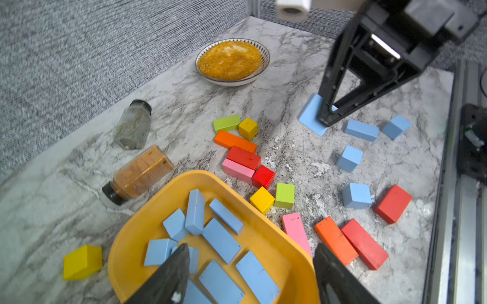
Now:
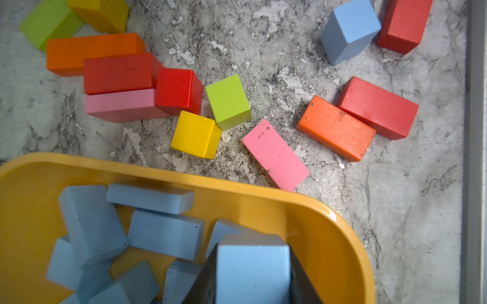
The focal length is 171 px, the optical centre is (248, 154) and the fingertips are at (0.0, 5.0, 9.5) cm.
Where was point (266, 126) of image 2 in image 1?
[297, 216]
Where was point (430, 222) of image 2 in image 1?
out of view
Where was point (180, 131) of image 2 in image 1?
[257, 194]
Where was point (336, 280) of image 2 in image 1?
out of view
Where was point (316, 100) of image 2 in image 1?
[329, 219]
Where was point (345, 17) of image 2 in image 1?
[354, 189]
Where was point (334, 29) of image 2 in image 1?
[348, 191]
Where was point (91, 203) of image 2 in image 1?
[201, 202]
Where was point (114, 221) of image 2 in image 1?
[203, 217]
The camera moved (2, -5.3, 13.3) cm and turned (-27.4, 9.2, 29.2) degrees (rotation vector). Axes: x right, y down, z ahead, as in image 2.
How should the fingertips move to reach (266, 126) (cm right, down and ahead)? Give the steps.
Match in image 1: (297, 216)
Lens distortion: small, but non-square pixels can throw off triangulation
Depth: about 14.6 cm
Right of the camera = (x - centre x) * depth / focal length = (266 - 248) * 14.6 / 171 = 1.5 cm
Down from the camera = (y - centre y) * depth / focal length = (126 - 154) * 14.6 / 171 = -2.4 cm
Offset = (right, down, depth) - fingertips = (1.5, -2.4, 14.6) - (0.0, 5.0, 9.5) = (1.5, -7.4, 5.1) cm
If I closed now, would that point be between the fingertips? no
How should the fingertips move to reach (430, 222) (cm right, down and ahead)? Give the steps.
Match in image 1: out of view, so can't triangulate
Depth: about 15.1 cm
Right of the camera: about 16.2 cm
Down from the camera: about 5.6 cm
Offset = (right, down, depth) - fingertips = (16.2, 5.6, 15.1) - (0.0, 5.0, 9.5) = (16.2, 0.6, 5.6) cm
If I closed now, would that point be between the fingertips? no
